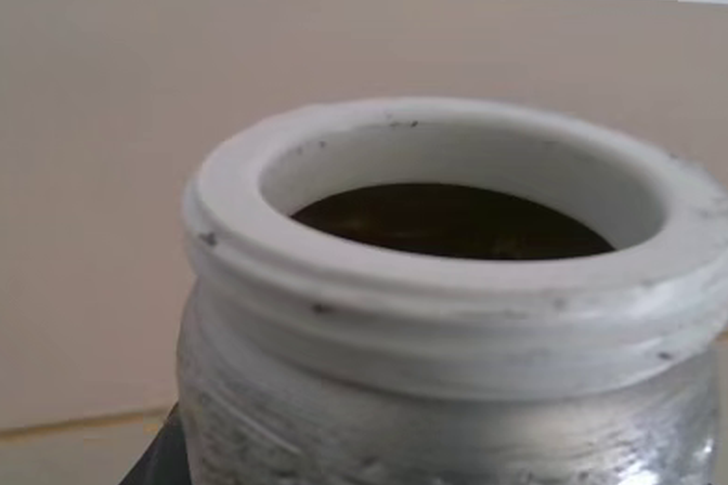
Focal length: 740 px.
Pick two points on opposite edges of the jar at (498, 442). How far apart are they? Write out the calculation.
Real size ≈ 4.3 cm
Edge pixels: (185, 432), (713, 449)
Size in the image = √((713 - 185)² + (449 - 432)²) = 528 px
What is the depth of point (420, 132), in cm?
6.7
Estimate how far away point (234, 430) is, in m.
0.057
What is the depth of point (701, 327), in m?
0.054
